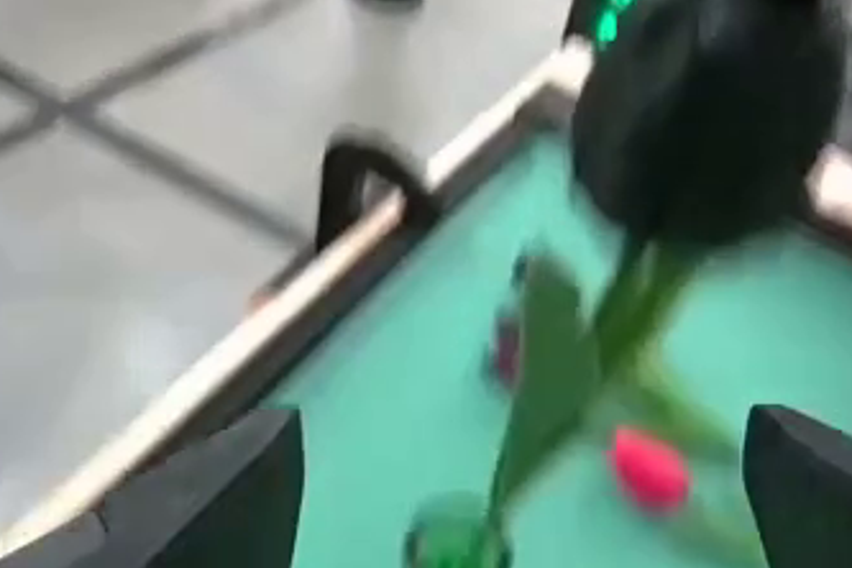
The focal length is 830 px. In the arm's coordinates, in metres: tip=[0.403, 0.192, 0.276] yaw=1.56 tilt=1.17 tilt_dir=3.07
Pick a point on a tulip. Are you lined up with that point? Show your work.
Tulip: at (710, 93)
Spot straight below the gripper: below the image
Gap right in the image ≈ 0.013 m
Gap up in the image ≈ 0.017 m
Image right, in the arm's axes = (cos(yaw), sin(yaw)) = (cos(1.56), sin(1.56)) = (0.011, 1.000)
Image up, in the arm's axes = (-sin(yaw), cos(yaw)) = (-1.000, 0.011)
Move = gap right * image right + gap up * image up = 0.013 * (0.011, 1.000) + 0.017 * (-1.000, 0.011) = (-0.017, 0.013) m
Goal = tip + move = (0.403, 0.192) + (-0.017, 0.013) = (0.386, 0.205) m
Length of the move = sqrt((-0.017)^2 + 0.013^2) = 0.021 m
Lined up (within 0.02 m)? 0.021 >= 0.02, so no
